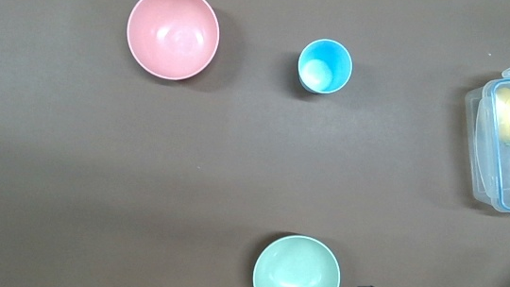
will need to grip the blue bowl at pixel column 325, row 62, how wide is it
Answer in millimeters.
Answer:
82
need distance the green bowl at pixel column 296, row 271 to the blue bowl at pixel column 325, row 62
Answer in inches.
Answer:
13.5
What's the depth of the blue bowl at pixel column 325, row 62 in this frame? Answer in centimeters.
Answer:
58.3
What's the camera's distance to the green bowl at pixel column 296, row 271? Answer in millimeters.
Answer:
604
